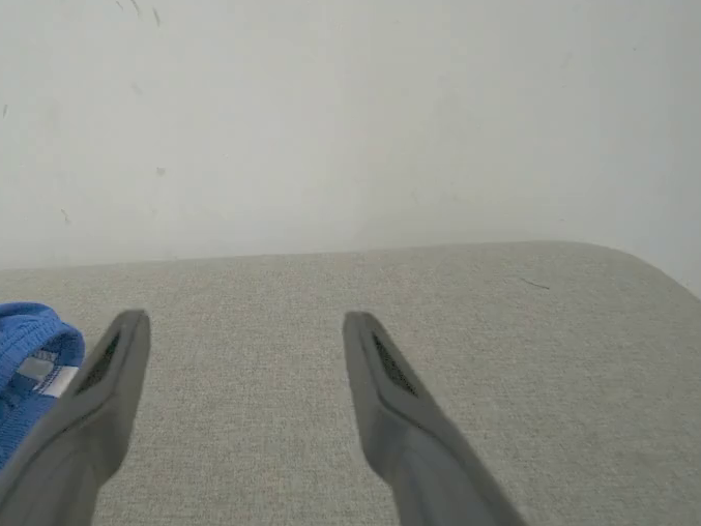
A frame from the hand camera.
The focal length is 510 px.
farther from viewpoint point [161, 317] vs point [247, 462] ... point [161, 317]
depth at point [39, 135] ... 49.2 cm
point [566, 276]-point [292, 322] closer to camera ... point [292, 322]
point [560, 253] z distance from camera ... 48.0 cm
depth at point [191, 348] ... 31.8 cm
